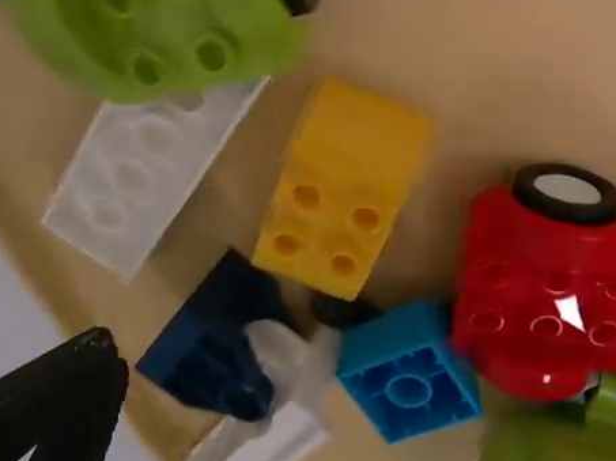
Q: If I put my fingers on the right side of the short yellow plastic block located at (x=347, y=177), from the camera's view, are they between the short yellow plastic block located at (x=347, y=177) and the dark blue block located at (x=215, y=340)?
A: no
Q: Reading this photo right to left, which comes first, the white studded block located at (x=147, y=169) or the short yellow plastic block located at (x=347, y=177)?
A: the short yellow plastic block
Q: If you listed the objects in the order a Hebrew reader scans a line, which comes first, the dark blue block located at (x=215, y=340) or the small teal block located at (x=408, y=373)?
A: the small teal block
